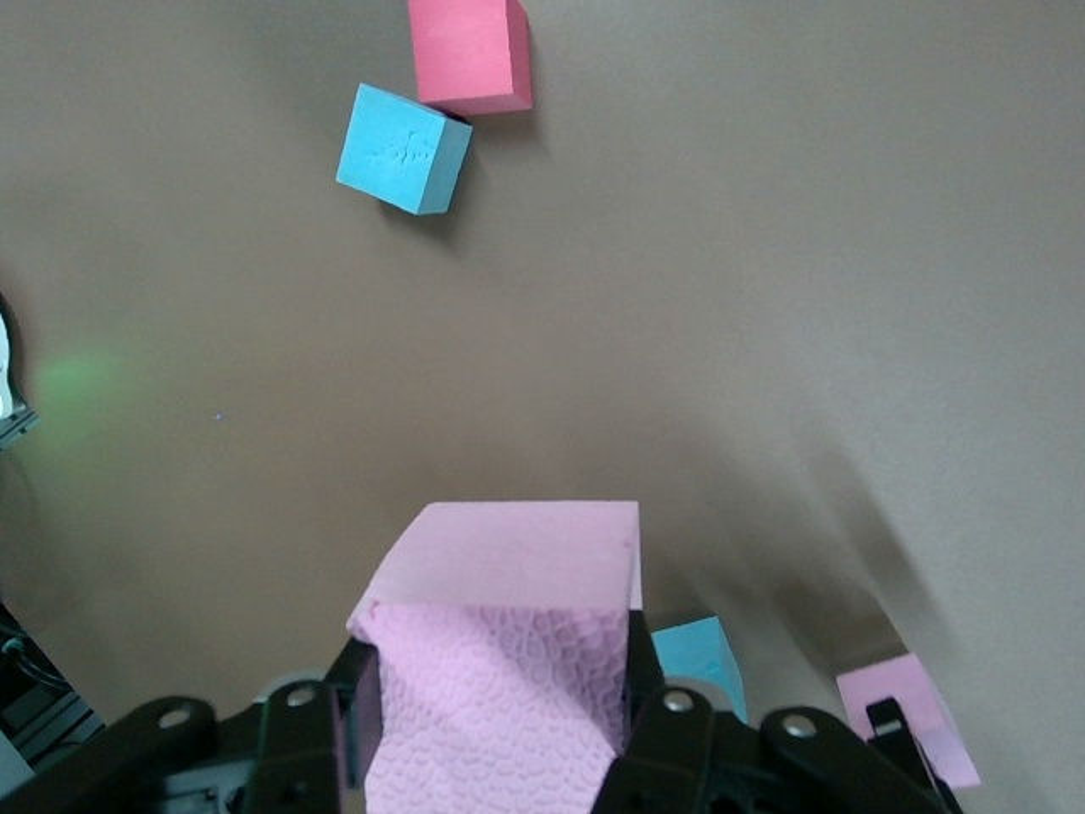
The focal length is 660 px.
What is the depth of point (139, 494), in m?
0.602
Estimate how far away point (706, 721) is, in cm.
11.0
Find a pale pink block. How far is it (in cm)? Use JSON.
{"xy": [902, 679], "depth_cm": 44.7}
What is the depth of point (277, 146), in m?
0.481
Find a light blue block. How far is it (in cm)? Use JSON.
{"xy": [404, 151], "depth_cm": 40.8}
